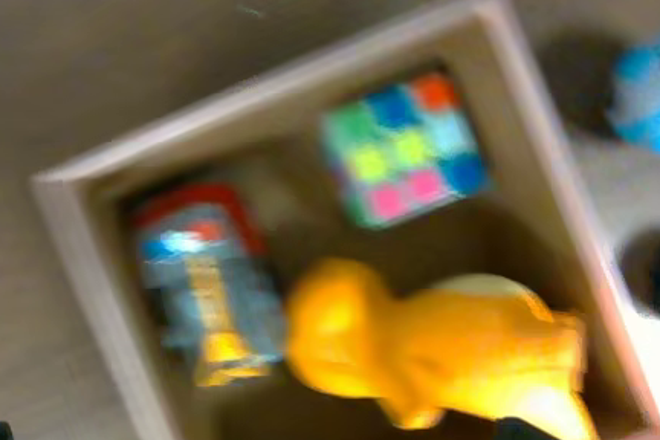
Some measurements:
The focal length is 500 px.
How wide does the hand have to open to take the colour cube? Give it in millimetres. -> Probably around 63 millimetres.
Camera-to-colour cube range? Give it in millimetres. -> Looks like 228 millimetres.
